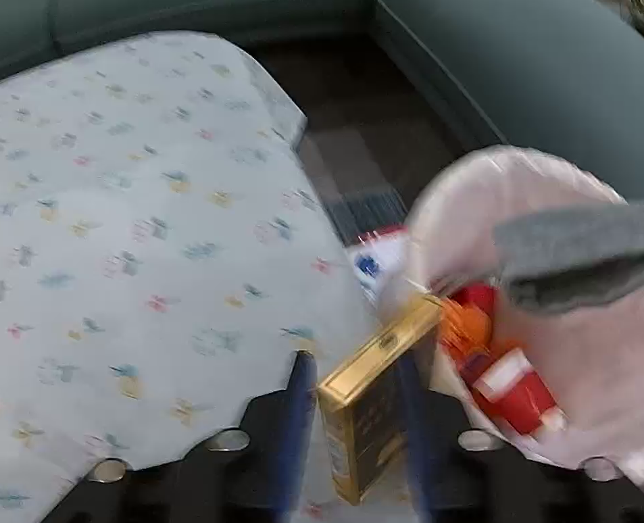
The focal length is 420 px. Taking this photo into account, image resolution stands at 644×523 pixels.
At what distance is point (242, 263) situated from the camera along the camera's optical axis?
0.789 ft

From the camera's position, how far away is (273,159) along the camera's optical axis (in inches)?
11.22

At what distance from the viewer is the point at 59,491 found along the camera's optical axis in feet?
0.521

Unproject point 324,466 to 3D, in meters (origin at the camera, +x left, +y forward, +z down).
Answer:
(0.000, 0.187, 0.100)

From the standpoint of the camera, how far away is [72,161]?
0.268 metres

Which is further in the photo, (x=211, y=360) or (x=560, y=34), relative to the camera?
(x=560, y=34)

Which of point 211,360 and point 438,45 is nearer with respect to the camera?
point 211,360

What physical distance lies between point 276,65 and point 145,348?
1.035m

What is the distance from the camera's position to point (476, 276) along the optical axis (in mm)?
393

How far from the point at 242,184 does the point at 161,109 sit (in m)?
0.111

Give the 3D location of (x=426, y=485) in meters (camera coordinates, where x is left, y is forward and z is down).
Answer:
(-0.019, 0.069, 0.043)

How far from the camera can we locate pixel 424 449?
0.255 ft

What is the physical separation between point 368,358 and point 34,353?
19.8 cm

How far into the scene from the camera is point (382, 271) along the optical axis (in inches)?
20.44

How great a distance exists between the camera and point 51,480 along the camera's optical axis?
16.1 cm

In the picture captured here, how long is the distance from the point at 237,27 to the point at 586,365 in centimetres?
84.3

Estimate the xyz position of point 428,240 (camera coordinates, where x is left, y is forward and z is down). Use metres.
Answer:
(-0.059, 0.227, -0.011)

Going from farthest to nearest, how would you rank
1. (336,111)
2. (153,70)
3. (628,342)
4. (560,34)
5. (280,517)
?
1. (336,111)
2. (560,34)
3. (153,70)
4. (628,342)
5. (280,517)

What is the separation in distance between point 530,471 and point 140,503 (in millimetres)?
76

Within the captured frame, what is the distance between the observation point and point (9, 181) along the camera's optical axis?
25.3 centimetres

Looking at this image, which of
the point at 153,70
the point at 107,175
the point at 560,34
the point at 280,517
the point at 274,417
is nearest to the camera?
the point at 280,517

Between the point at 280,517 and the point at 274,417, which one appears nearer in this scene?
the point at 280,517

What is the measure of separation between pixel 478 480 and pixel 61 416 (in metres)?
0.207
